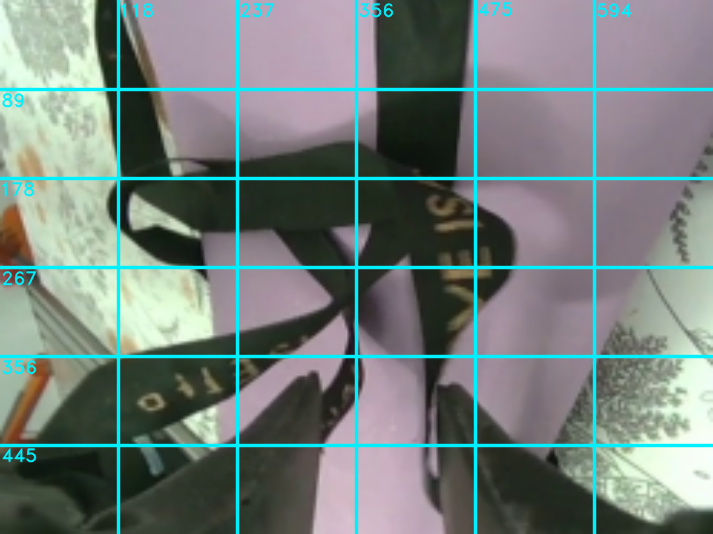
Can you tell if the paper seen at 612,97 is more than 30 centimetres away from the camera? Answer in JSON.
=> {"result": false}
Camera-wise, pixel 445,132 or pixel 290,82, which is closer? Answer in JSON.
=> {"result": "pixel 445,132"}
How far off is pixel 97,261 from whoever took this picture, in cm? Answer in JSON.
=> {"result_cm": 54.6}
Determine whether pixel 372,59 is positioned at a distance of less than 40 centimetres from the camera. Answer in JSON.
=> {"result": true}
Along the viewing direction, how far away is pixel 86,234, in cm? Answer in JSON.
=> {"result_cm": 54.3}
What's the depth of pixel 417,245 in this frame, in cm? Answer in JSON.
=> {"result_cm": 16.2}
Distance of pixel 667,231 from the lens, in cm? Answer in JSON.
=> {"result_cm": 16.6}
